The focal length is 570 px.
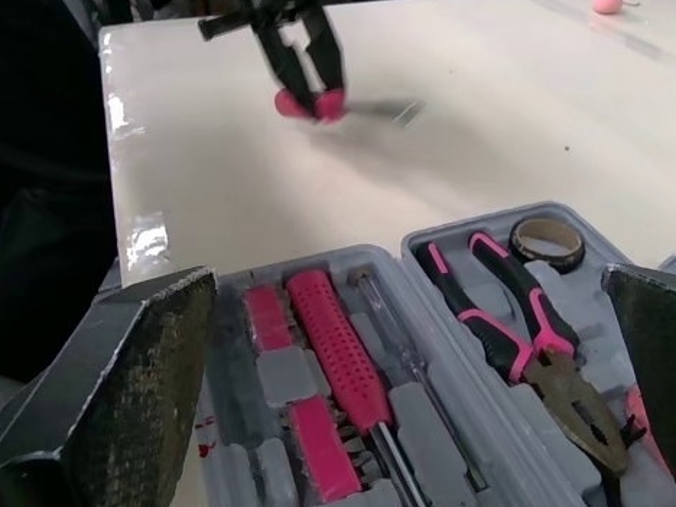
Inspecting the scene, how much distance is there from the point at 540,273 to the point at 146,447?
27.9 centimetres

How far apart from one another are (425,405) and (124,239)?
0.739ft

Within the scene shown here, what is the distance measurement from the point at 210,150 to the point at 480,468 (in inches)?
12.61

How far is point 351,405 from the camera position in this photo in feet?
0.81

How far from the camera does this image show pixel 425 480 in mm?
222

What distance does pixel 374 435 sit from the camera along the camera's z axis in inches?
9.39

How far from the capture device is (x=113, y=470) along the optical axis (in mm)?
63

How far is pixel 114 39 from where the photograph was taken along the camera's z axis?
690mm

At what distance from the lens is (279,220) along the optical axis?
0.38 meters

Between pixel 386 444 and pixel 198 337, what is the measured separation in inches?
6.39

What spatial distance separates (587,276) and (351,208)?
0.521 ft

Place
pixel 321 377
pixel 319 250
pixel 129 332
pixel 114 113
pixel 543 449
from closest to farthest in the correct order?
pixel 129 332, pixel 543 449, pixel 321 377, pixel 319 250, pixel 114 113

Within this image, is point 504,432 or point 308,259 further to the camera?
point 308,259

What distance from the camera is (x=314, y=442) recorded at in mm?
233

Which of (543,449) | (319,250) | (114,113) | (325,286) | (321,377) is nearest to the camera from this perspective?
(543,449)

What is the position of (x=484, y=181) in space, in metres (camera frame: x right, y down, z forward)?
(0.110, -0.055, 0.423)

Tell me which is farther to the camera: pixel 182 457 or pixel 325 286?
pixel 325 286

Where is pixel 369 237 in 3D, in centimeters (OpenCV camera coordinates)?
(2.0, -1.1, 37.0)

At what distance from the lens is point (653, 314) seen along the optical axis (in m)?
0.09

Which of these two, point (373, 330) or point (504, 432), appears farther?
point (373, 330)

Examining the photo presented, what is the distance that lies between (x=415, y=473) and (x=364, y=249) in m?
0.14

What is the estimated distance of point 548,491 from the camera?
215 millimetres

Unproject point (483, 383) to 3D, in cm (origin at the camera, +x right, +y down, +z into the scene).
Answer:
(6.5, 5.9, 25.4)
